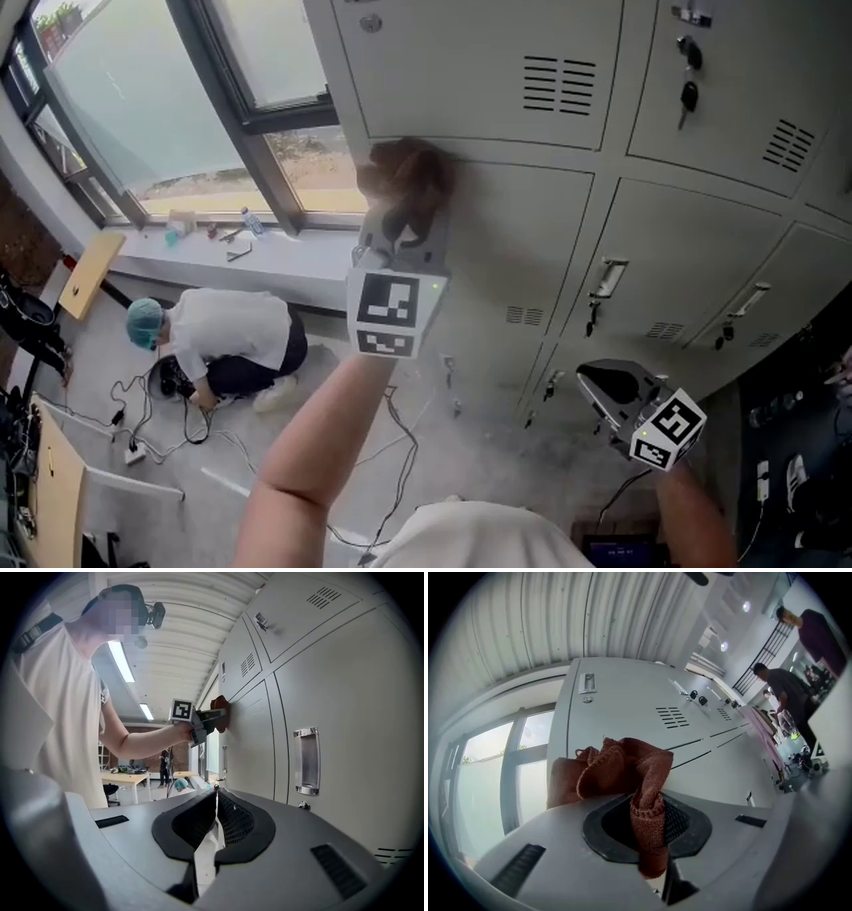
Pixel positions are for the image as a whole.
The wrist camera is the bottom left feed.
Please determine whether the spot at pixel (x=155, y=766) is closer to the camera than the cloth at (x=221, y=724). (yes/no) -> no
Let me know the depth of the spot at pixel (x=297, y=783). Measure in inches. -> Maybe 5.2 inches.
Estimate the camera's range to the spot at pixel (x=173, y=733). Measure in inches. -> 12.0 inches, roughly.
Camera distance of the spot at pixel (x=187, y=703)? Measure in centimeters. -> That's 28.6 centimeters.
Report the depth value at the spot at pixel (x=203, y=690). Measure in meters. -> Somewhere near 2.256 meters.
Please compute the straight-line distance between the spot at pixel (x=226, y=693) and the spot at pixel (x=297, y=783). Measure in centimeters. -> Around 40.5 centimeters, point to point.
